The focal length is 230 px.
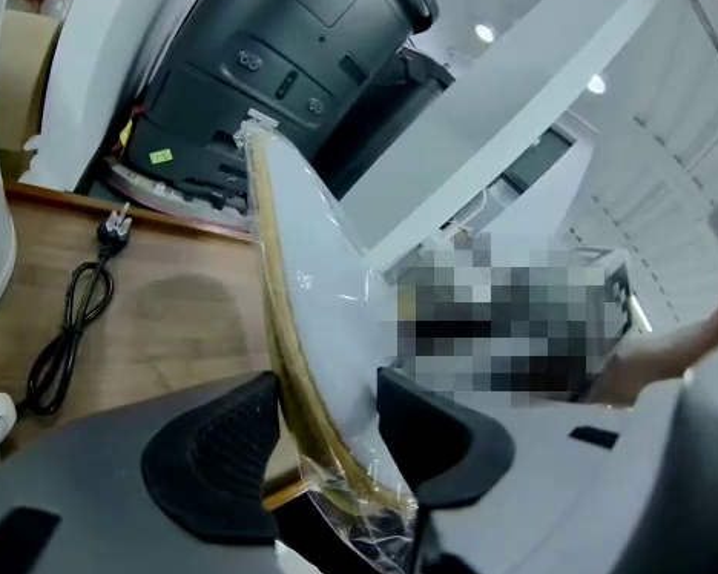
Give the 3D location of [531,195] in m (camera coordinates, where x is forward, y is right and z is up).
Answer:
(4.428, 3.954, 1.956)

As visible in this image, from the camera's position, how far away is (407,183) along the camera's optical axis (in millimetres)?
643

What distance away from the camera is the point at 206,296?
208 millimetres

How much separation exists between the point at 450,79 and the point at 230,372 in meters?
1.17

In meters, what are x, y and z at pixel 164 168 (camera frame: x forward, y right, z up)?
(0.459, -0.536, 0.326)

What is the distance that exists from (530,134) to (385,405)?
0.85 metres

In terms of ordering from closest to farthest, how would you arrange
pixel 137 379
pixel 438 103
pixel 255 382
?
pixel 255 382 < pixel 137 379 < pixel 438 103

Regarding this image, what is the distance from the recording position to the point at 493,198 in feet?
16.69

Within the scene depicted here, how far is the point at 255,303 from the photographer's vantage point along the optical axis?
25.1cm

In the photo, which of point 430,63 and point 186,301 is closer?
point 186,301

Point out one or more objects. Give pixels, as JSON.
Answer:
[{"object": "black cord", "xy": [72, 309]}]

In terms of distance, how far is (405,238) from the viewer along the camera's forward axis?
0.74 meters

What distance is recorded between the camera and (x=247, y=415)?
6.9 cm

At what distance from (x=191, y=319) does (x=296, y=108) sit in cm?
64.4

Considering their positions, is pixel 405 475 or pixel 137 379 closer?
pixel 405 475

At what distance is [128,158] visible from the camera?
0.40 meters

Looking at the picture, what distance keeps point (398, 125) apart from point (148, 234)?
0.99m

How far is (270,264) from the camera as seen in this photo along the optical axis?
0.330ft
